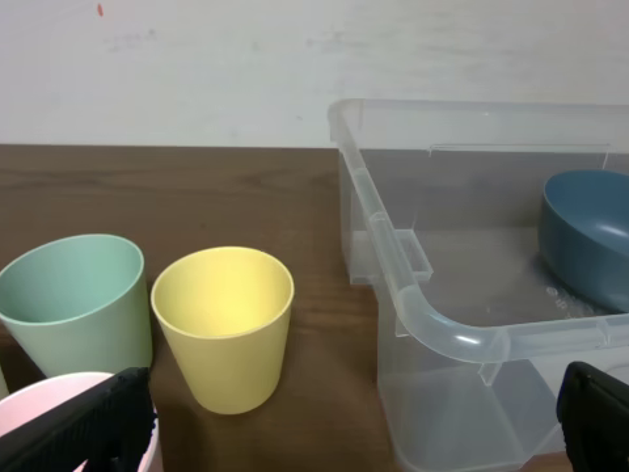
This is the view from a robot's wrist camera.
1. Would the hand remain short of the container seen at x=451, y=327 following a 130 mm forward move along its axis? Reply YES or NO.
NO.
2. Is the container seen at x=451, y=327 on the gripper's line, within 30 mm? Reply YES or NO.
NO.
